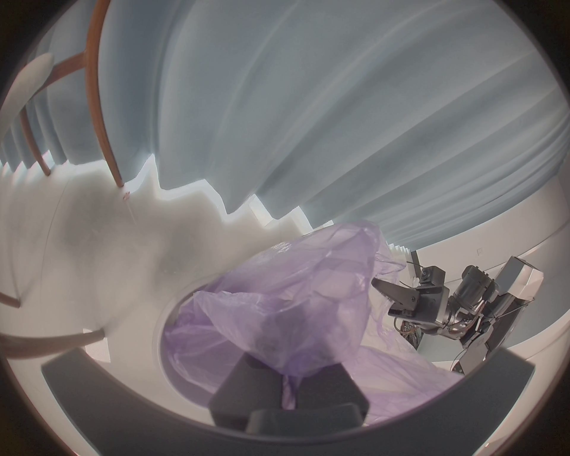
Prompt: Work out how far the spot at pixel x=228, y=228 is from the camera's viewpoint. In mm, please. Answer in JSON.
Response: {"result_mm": 494}

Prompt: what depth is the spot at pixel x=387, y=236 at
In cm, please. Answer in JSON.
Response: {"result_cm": 106.4}

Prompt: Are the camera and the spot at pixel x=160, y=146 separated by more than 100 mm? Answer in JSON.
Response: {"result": true}

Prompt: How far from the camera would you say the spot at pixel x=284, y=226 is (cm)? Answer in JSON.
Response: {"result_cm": 64.3}

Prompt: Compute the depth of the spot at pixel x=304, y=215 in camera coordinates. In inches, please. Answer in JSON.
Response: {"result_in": 29.2}

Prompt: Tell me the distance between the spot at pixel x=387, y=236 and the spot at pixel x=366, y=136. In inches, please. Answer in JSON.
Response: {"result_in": 40.4}

